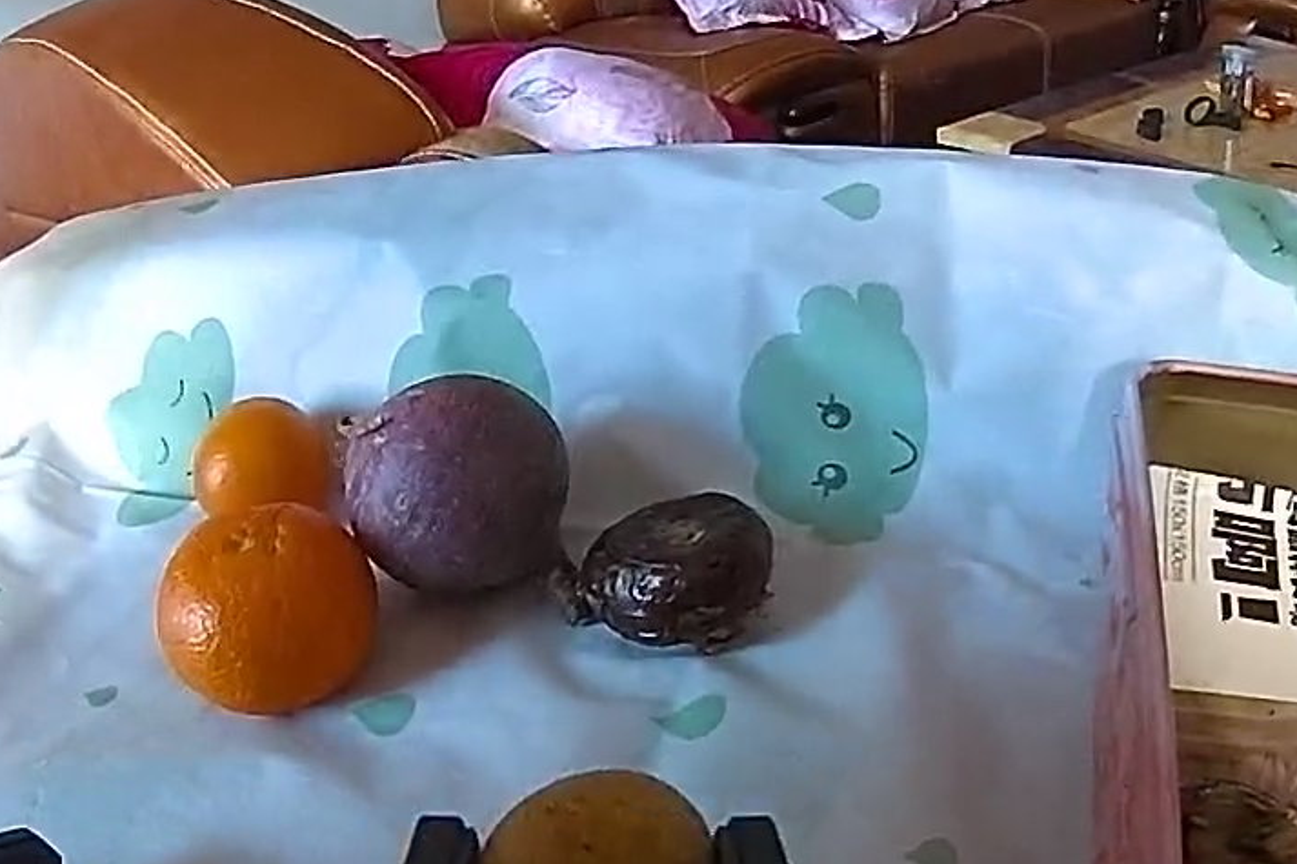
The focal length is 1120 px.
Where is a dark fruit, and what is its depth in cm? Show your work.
Pixel: (677, 570)
Edges: (581, 561), (769, 576)
Size in the image = sqrt((769 - 581)**2 + (576 - 561)**2) = 189 px
True size ~ 3.8 cm
Depth = focal length * true size / size in the image = 1120 * 3.8 / 189 = 22.5 cm
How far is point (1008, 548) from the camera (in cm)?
23.8
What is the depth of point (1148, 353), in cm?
22.5
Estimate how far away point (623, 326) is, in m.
0.263
